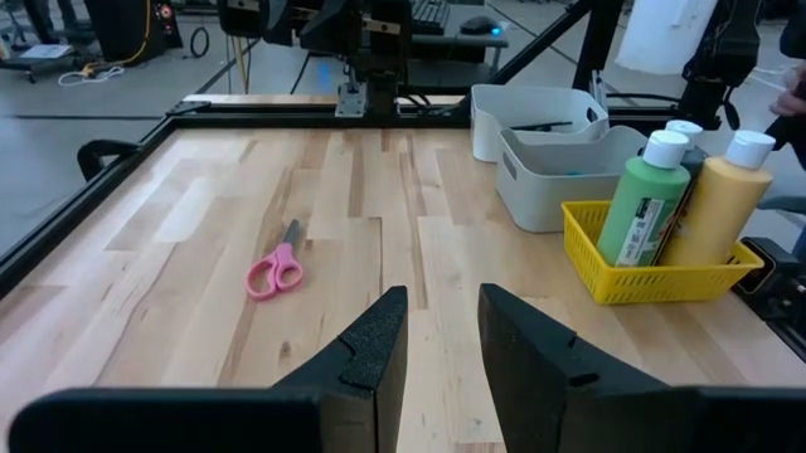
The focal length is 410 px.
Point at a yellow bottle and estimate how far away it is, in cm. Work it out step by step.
Pixel: (715, 206)
Opposite edges: (699, 264), (753, 133)
Size in the image = √((753 − 699)² + (264 − 133)²) = 142 px
True size ≈ 12.0 cm
Distance from the camera = focal length × true size / size in the image = 410 × 12.0 / 142 = 34.6 cm
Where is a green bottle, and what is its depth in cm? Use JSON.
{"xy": [642, 200], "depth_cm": 33.3}
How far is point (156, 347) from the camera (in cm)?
34.8
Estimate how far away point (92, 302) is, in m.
0.387
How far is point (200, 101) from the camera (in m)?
0.798
